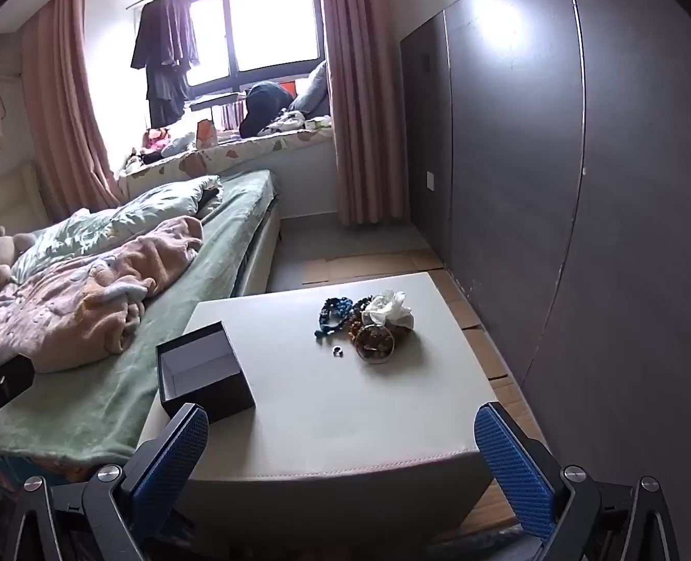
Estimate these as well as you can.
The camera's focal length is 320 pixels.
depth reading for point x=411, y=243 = 1.7 metres.
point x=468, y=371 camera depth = 0.4 metres.
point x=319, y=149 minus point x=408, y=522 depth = 1.4 metres.
